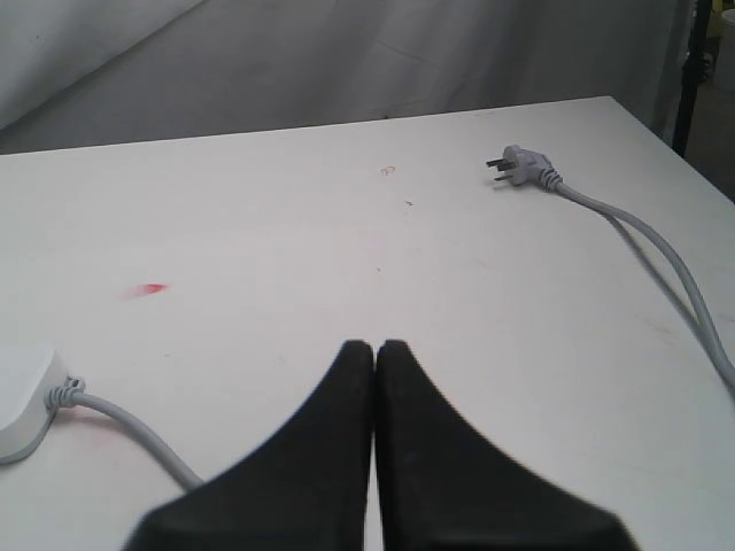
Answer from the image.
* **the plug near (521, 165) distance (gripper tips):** 17 in
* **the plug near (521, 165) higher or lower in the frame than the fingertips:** higher
